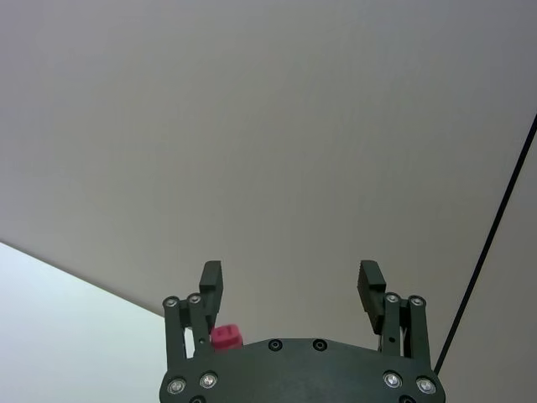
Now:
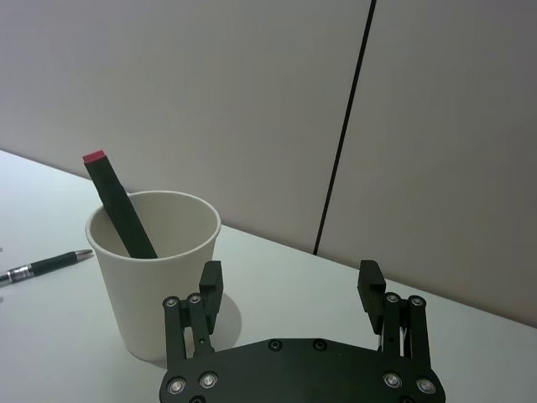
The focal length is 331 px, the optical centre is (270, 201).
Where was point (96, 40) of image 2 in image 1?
[161, 141]
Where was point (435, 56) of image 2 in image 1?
out of view
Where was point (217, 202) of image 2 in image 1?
hidden
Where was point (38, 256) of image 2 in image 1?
out of view
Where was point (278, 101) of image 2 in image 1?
[387, 234]
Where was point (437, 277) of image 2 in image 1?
out of view
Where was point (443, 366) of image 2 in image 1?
out of view
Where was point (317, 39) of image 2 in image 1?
[451, 171]
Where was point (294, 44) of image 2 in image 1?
[419, 173]
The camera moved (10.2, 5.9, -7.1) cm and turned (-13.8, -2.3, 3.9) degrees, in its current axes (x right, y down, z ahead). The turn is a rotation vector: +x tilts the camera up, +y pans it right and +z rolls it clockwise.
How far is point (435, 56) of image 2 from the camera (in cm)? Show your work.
Match in image 1: out of view, so can't triangulate
Depth ≈ 27.7 cm
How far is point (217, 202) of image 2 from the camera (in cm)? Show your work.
Match in image 1: hidden, so can't triangulate
Depth ≈ 43.2 cm
